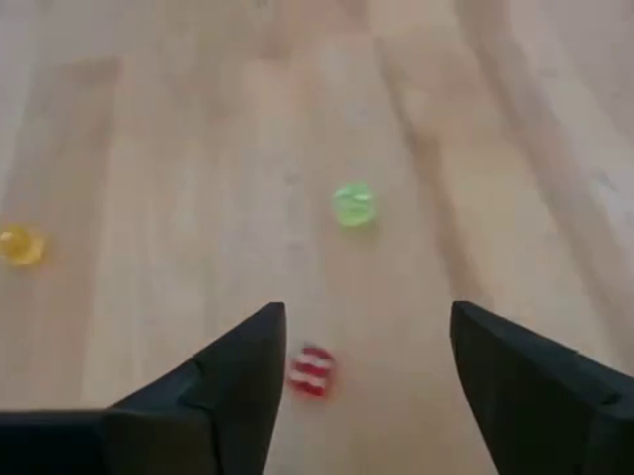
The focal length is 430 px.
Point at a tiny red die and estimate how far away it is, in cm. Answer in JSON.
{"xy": [312, 364], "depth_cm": 15.1}
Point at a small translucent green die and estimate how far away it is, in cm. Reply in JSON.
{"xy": [355, 210], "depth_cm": 17.2}
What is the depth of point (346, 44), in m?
0.23
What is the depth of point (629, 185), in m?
0.18
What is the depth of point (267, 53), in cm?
22.6
